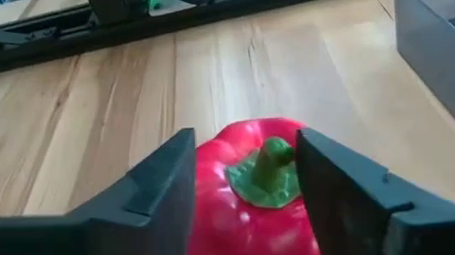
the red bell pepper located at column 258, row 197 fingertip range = 0.7 in
